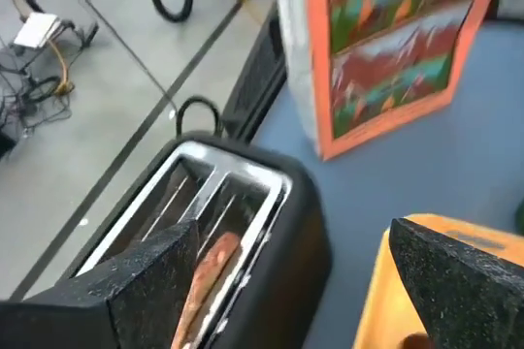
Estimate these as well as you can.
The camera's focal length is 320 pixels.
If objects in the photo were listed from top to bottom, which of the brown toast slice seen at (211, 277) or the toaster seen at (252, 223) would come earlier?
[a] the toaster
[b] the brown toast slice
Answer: a
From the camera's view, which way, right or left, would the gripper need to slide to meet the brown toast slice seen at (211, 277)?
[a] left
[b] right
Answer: a
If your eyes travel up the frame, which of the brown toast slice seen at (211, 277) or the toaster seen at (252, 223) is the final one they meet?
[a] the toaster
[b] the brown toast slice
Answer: a
